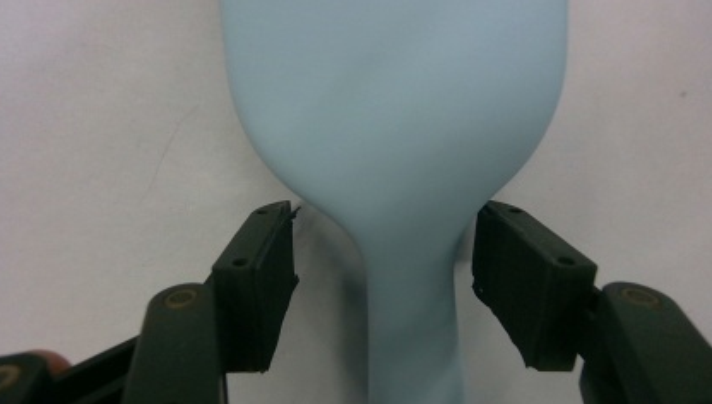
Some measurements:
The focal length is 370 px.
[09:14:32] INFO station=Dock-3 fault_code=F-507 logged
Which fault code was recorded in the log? F-507
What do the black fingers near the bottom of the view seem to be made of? They seem to be made mostly of hard black plastic.
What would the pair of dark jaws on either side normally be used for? gripping and holding things
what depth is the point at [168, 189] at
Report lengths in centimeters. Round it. 11
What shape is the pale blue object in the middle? It has a broad head with rounded shoulders that curves down into a narrow handle.
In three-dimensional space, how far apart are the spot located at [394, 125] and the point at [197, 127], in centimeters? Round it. 7
